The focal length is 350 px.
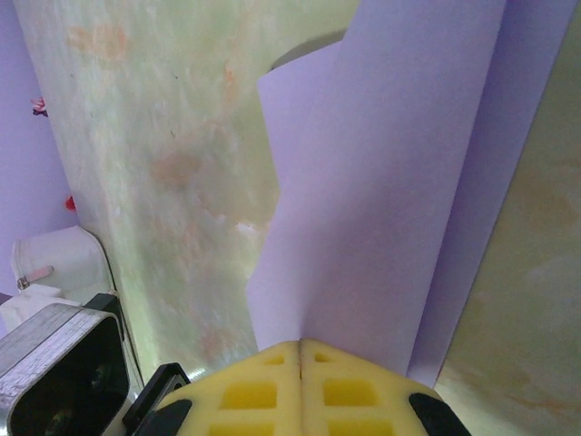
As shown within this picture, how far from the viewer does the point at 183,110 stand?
16.6cm

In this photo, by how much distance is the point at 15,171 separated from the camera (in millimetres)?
587

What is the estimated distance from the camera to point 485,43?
0.203ft

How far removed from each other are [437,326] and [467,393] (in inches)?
0.71

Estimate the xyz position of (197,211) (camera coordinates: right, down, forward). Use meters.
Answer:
(-0.050, -0.004, 0.183)

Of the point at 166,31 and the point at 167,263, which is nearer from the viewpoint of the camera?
the point at 166,31

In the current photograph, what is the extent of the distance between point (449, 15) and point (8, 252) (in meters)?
0.724

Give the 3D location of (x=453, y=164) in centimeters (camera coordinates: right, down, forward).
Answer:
(3.2, -1.1, 7.1)

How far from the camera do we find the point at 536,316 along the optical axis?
2.68 inches

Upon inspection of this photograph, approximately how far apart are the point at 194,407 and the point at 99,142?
0.319 metres

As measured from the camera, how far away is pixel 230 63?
127 millimetres

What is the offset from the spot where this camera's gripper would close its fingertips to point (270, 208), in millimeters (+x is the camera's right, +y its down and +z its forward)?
(-10, -40, 37)

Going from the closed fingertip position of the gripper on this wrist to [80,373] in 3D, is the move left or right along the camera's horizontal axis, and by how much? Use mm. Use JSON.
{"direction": "left", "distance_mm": 69}

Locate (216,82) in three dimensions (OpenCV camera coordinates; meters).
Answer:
(-0.030, -0.053, 0.137)

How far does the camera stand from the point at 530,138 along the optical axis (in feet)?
0.201

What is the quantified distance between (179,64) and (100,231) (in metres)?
0.346

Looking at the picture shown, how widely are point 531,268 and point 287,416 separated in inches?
2.07

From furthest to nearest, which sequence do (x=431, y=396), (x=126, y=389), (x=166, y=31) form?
(x=166, y=31), (x=126, y=389), (x=431, y=396)

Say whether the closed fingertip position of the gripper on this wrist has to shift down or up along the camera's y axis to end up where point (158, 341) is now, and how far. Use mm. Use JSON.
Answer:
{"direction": "down", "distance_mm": 81}

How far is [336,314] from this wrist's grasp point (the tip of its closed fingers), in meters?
0.015

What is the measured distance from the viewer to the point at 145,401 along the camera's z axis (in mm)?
163

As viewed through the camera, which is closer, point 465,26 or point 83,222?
point 465,26

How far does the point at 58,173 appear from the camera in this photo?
0.624 m

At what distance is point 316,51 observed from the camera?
9.3 centimetres

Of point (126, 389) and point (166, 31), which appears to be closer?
point (126, 389)

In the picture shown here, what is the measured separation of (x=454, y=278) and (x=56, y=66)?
18.52 inches

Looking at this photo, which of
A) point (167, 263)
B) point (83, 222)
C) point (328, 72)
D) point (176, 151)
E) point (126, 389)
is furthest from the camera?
point (83, 222)
